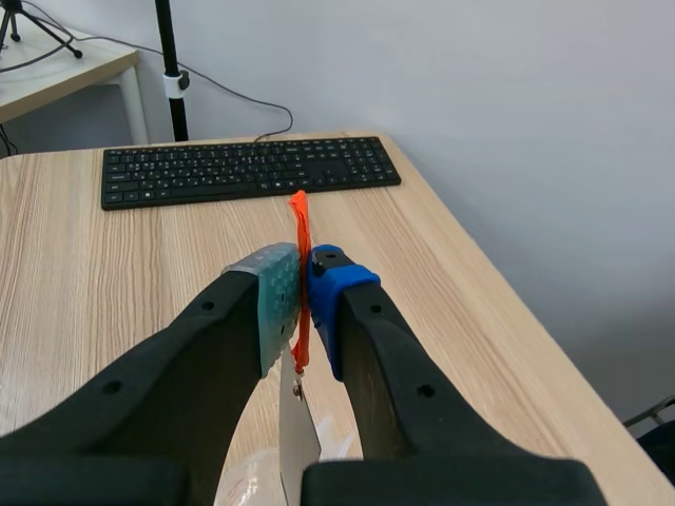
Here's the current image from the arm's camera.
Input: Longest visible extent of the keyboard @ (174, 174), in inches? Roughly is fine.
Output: Around 16 in
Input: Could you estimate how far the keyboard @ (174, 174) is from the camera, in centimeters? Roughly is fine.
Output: Around 57 cm
